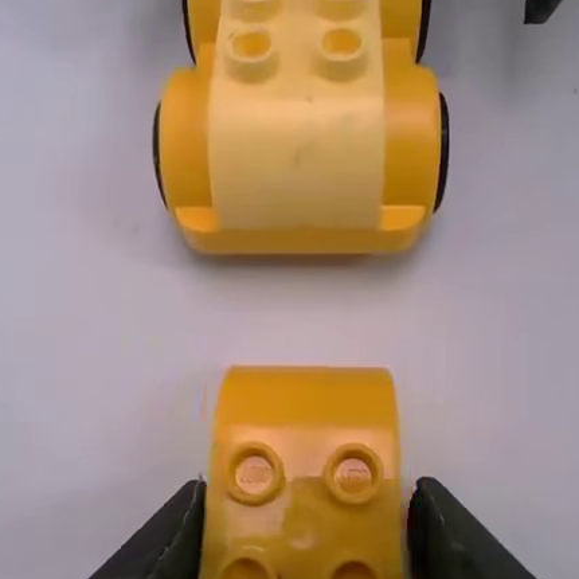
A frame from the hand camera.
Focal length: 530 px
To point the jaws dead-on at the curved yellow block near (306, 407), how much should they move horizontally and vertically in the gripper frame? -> 0 mm to the left and 21 mm up to line up with the curved yellow block.
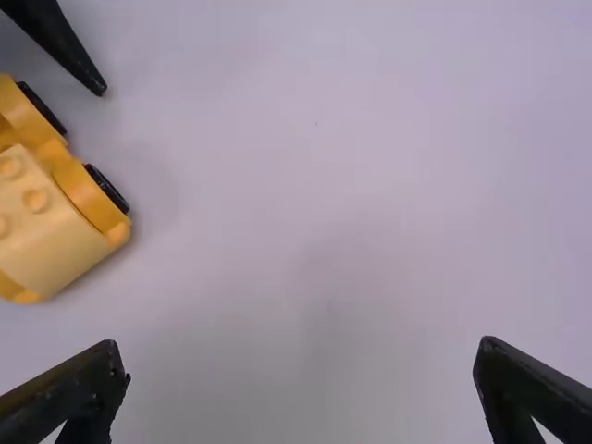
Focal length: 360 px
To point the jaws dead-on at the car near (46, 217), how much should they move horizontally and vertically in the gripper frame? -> 93 mm to the left and 18 mm up to line up with the car near (46, 217).
